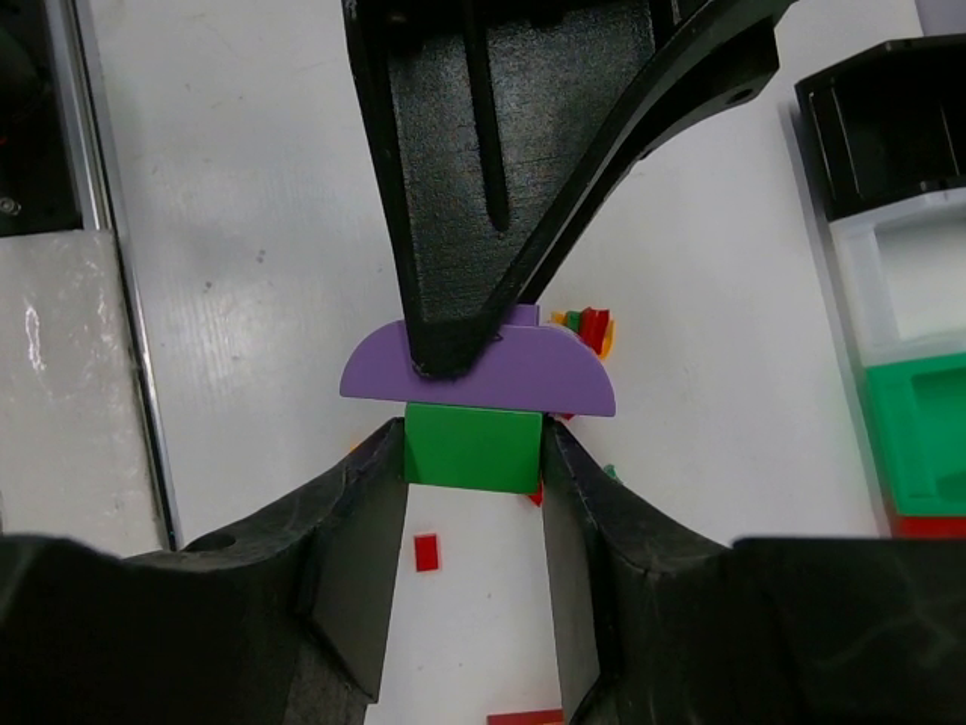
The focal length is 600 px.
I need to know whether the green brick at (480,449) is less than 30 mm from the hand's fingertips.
Yes
